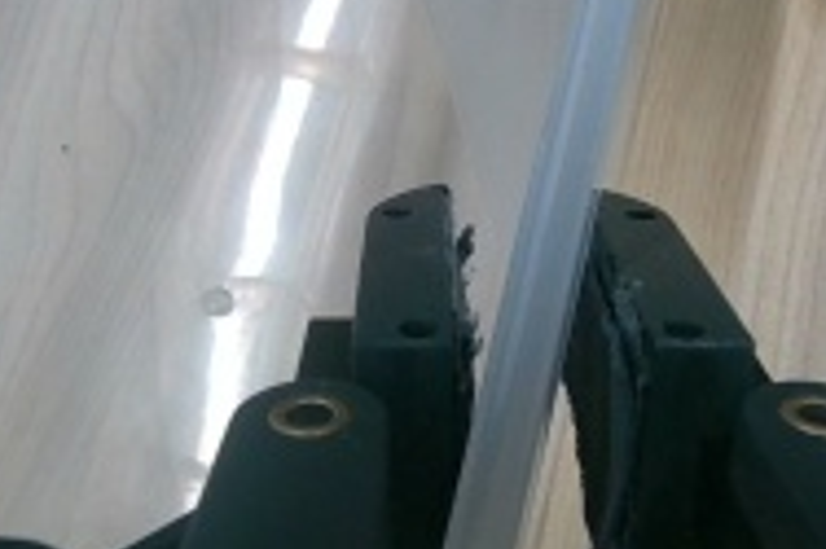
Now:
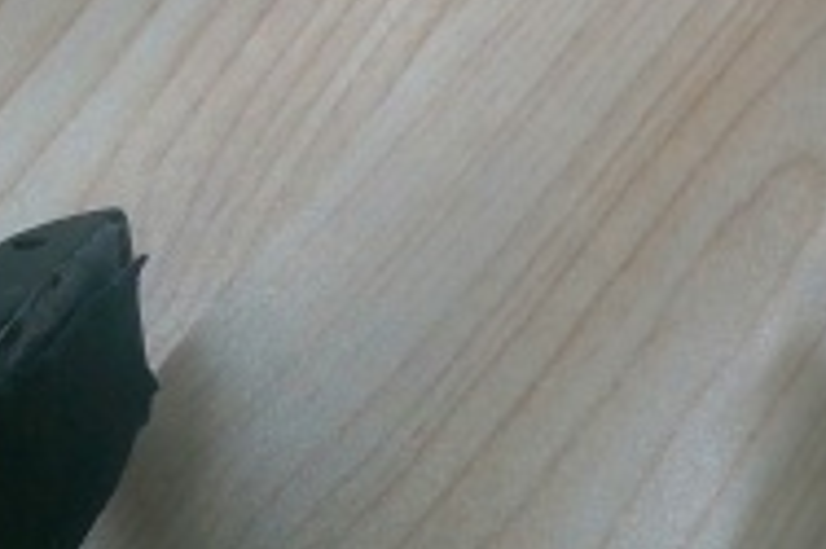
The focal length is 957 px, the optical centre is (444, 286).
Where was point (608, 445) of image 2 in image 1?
out of view
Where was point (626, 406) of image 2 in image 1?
out of view
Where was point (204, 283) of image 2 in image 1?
out of view
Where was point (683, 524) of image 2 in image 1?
out of view
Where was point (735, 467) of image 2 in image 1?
out of view
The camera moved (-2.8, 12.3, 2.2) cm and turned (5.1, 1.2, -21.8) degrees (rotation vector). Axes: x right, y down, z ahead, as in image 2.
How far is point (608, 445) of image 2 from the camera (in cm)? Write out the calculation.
Match in image 1: out of view, so can't triangulate
Depth by eye ≈ 10.1 cm
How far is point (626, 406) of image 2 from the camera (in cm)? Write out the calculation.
Match in image 1: out of view, so can't triangulate
Depth by eye ≈ 10.3 cm
